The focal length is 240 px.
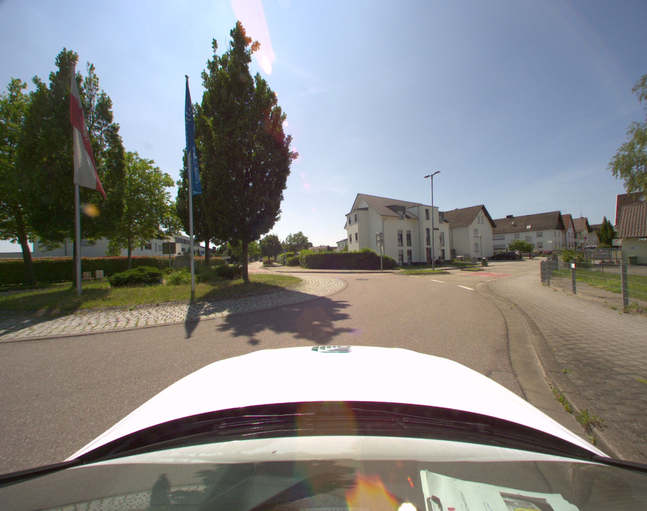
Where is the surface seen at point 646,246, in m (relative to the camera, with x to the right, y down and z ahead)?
(31.47, -0.77, 23.94)

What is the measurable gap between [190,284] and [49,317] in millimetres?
4320

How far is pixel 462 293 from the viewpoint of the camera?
29.4ft

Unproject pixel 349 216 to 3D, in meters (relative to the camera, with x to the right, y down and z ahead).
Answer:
(3.47, -6.03, 39.12)

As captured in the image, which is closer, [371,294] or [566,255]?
[371,294]

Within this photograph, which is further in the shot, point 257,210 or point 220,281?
point 220,281

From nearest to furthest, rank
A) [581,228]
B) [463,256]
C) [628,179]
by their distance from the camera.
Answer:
[628,179], [463,256], [581,228]

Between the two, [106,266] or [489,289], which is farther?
[106,266]

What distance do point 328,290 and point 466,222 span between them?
147 ft

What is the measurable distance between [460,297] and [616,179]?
793 inches

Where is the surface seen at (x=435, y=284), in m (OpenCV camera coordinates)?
(5.29, 1.48, 11.93)

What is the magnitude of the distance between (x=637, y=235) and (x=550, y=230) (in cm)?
4526

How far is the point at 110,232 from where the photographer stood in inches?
409

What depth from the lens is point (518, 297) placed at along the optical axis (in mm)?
7813

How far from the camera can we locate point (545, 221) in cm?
6352

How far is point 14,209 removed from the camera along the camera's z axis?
16.8 metres

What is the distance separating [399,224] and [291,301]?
2892cm

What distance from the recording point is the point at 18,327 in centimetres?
542

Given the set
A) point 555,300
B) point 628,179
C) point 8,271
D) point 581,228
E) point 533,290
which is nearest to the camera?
point 555,300

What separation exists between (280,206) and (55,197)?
8.54m

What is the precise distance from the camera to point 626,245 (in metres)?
25.0

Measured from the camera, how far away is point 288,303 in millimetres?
7218

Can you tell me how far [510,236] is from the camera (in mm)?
68243
